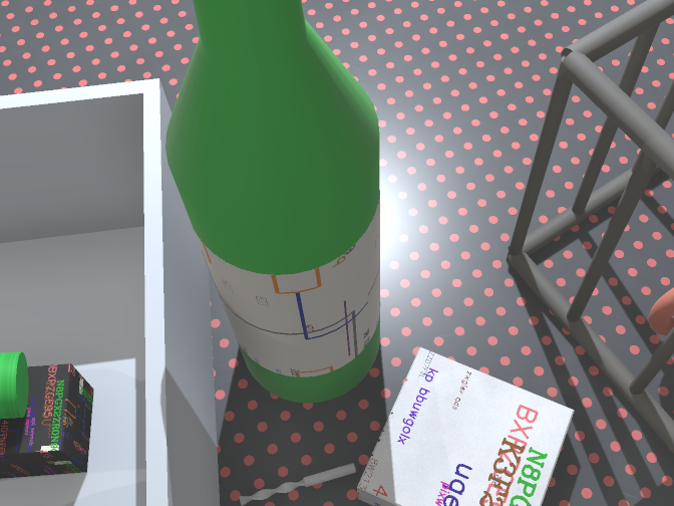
Question: Checking: how far is the spot at (563,95) from my camera right now? No need to be exact.
Answer: approximately 35 cm

Question: Could you estimate how far the box near (463,441) is from the camera? No need to be exact.
Answer: approximately 41 cm

Question: Which one is closer up, the spot at (338,483) or the spot at (242,243)?
Answer: the spot at (242,243)

Question: Could you work out the distance between the spot at (242,243) and the box near (463,441)? No need to be exact.
Answer: approximately 17 cm

Question: Between the spot at (80,302) and the spot at (52,263), what's the distance? No need to be exact.
Answer: approximately 3 cm

